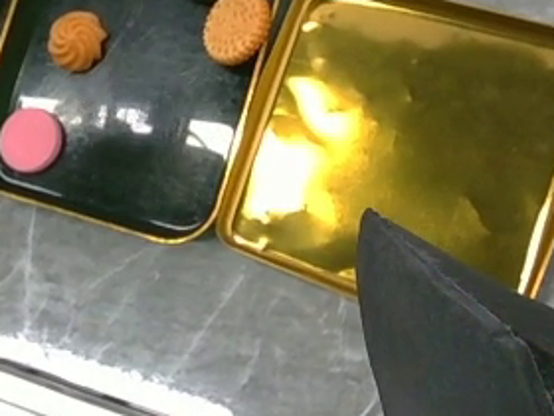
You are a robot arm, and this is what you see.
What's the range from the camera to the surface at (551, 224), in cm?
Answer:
43.9 centimeters.
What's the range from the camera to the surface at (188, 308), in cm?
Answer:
47.6 centimeters.
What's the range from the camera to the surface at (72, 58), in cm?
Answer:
49.6 centimeters.
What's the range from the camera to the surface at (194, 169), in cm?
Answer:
48.2 centimeters.
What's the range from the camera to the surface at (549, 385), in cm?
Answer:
8.2 centimeters.
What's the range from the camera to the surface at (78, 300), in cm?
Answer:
49.0 centimeters.
